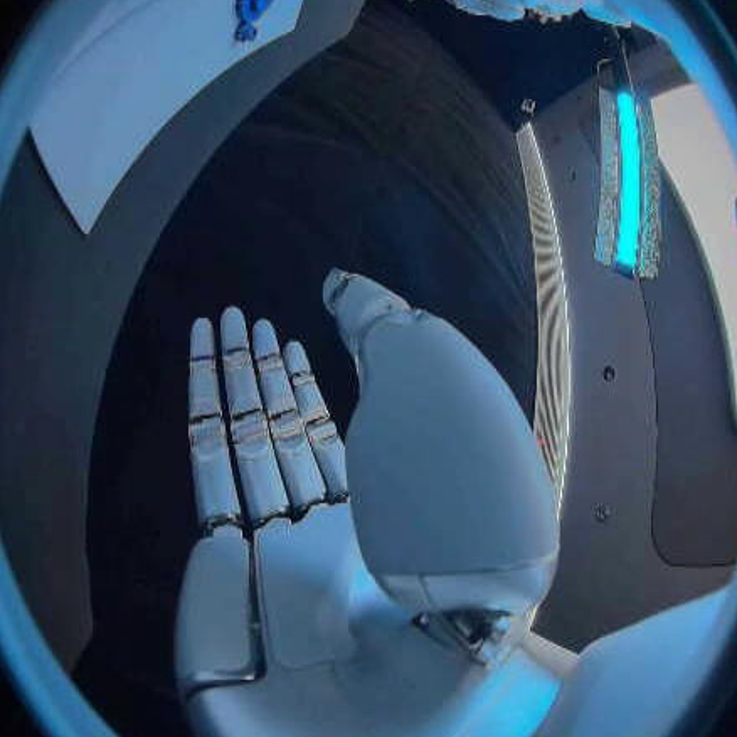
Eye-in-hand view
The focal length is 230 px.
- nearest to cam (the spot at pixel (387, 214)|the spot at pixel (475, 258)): The spot at pixel (387, 214).
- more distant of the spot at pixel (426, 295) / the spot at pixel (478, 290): The spot at pixel (478, 290).
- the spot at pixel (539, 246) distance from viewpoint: 122 cm.
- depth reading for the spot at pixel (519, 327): 105 cm.
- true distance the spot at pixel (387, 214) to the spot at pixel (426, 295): 27 cm.
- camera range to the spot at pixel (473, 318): 89 cm.
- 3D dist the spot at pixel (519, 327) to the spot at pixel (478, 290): 36 cm.
